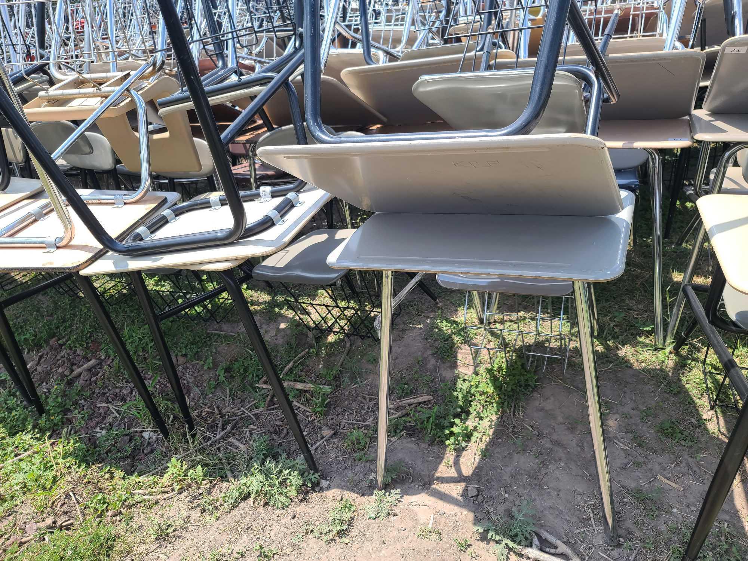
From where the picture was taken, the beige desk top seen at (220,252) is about 139 centimetres away.
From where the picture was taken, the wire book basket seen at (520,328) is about 215 centimetres away.
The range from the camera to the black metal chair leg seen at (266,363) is 154 centimetres.
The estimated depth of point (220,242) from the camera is 142 centimetres.
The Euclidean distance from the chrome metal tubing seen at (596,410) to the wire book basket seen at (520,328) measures 84 centimetres.
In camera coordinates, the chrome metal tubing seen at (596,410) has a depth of 132 centimetres.
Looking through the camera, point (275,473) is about 174 centimetres away.
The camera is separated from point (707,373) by 180 centimetres.
